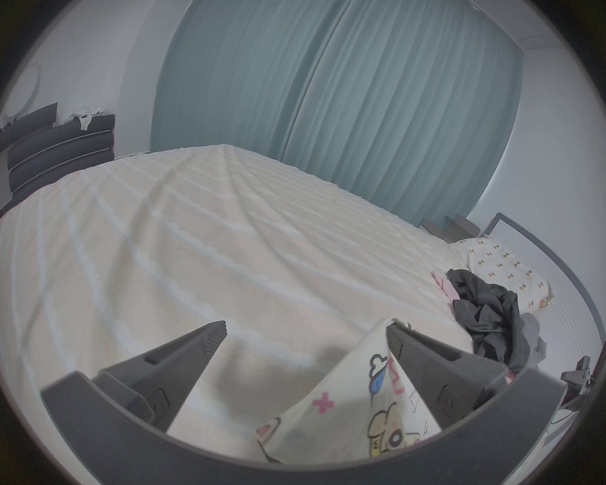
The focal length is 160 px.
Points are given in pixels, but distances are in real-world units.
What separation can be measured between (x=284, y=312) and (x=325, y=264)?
127 mm

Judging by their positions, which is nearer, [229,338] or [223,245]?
[229,338]

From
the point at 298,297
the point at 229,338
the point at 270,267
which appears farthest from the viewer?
the point at 270,267

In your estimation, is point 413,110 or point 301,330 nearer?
point 301,330

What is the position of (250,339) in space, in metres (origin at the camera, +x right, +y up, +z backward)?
(-0.052, -0.098, -0.146)

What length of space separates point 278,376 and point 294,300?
0.311 feet

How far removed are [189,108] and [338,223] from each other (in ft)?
5.658

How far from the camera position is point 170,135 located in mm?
1197

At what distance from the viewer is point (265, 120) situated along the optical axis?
3.378 ft

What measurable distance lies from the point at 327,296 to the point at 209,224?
228 millimetres

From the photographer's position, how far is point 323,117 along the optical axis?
0.977m

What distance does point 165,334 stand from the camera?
11.3 centimetres

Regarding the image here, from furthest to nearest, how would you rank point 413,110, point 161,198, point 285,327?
1. point 413,110
2. point 161,198
3. point 285,327

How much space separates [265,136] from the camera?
1093 mm

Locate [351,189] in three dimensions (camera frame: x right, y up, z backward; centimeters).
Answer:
(37.9, 40.8, -119.6)

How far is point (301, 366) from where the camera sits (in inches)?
5.54

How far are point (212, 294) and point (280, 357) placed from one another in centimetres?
10.3

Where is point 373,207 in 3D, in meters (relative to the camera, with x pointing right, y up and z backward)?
(0.384, 0.187, -0.829)

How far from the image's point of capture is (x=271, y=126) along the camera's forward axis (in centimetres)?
104.5

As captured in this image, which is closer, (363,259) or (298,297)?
(298,297)

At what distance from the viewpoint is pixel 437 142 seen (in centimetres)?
87.0

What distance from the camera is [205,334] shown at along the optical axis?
70mm

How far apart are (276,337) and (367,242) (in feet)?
1.193
